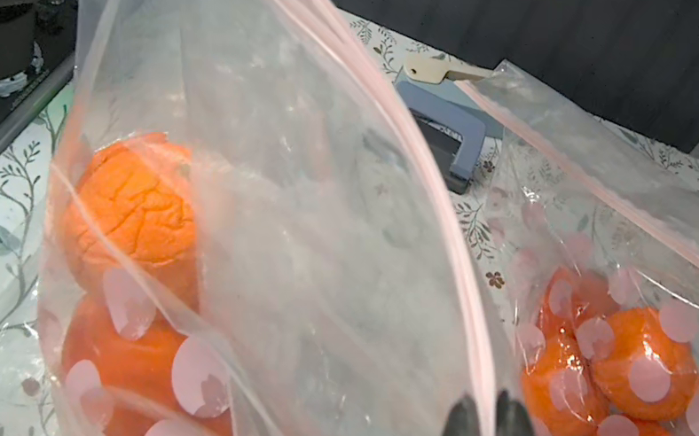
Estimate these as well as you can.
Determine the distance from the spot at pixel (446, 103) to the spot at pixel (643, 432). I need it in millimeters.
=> Roughly 307 mm
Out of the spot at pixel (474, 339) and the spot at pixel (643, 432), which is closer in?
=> The spot at pixel (474, 339)
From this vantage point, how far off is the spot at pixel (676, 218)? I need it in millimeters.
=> Roughly 321 mm
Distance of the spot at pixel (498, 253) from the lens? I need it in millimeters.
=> Roughly 538 mm
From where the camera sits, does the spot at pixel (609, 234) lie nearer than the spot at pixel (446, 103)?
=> Yes
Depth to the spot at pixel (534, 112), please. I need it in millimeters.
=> Roughly 384 mm
